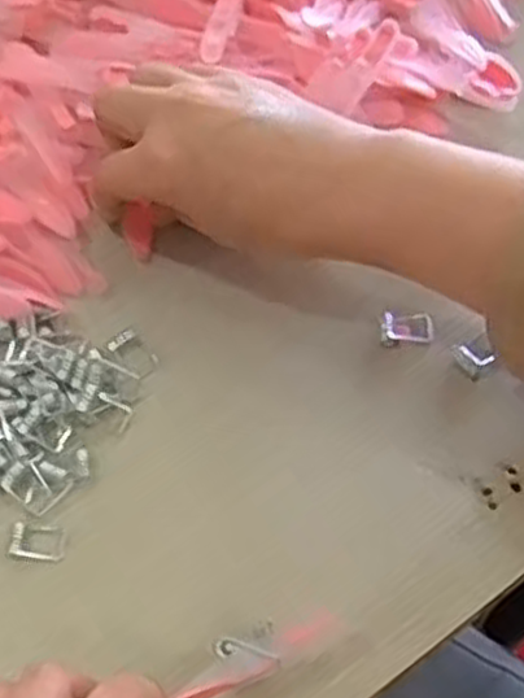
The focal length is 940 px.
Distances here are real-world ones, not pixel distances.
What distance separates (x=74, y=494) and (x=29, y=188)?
0.16 metres

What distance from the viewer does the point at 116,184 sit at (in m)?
0.41

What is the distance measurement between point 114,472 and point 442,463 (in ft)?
0.44

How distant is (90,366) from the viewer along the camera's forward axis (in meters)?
0.41

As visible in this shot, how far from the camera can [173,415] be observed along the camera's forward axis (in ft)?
1.29

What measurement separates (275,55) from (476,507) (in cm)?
24.2

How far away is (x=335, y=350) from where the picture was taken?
1.324ft

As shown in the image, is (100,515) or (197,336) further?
(197,336)

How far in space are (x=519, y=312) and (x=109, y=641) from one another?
0.20 meters

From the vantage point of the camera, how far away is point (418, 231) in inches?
13.60

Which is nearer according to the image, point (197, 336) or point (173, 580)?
point (173, 580)

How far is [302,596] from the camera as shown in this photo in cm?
35.0

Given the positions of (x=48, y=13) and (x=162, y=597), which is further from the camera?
(x=48, y=13)

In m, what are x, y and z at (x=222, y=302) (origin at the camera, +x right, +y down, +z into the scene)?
(-0.018, -0.020, 0.425)

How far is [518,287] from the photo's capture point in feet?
1.09

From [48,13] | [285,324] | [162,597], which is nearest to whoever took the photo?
[162,597]

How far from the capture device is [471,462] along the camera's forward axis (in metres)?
0.37

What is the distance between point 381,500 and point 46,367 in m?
0.15

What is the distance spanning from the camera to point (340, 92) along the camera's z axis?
1.482 ft

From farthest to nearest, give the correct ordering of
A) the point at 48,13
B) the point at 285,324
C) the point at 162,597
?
the point at 48,13
the point at 285,324
the point at 162,597

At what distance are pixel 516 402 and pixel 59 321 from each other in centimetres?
20.3

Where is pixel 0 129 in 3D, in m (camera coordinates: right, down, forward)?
(-0.127, -0.105, 0.470)

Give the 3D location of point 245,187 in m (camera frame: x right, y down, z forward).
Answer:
(-0.006, -0.061, 0.369)
